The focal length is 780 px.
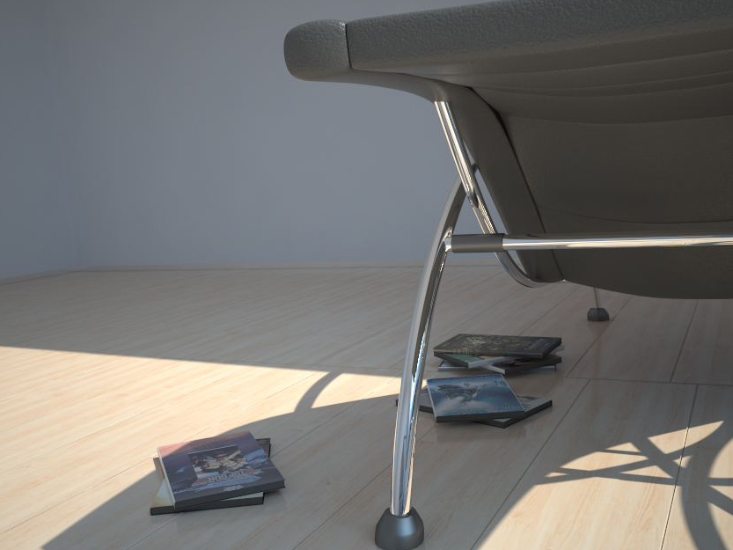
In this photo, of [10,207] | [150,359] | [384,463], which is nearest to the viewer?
[384,463]

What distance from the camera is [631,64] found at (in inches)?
29.5

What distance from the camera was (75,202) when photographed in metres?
5.79

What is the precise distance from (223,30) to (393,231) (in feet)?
5.68

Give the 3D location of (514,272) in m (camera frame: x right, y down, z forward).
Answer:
(0.28, -0.01, 1.49)

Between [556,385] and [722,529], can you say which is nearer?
[722,529]

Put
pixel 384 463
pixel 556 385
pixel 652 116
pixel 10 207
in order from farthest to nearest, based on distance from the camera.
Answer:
pixel 10 207
pixel 556 385
pixel 384 463
pixel 652 116

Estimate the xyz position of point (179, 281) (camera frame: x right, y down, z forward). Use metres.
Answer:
(-1.14, 0.04, 4.77)

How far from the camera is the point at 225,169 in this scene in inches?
203

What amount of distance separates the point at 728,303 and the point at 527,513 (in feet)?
6.37

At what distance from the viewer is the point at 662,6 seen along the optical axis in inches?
23.6

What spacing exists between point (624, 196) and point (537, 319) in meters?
1.49

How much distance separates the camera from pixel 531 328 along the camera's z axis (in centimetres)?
263

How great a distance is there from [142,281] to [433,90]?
415 centimetres

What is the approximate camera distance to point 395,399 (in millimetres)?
1914

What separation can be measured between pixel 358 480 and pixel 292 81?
3801 millimetres

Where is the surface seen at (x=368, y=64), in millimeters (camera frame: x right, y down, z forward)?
(2, -195, 719)

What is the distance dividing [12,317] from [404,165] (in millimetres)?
2264

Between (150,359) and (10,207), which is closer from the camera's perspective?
(150,359)

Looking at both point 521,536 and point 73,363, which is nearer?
point 521,536

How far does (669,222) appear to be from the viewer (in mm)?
1382

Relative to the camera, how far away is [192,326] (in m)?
3.15

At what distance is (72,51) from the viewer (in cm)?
559
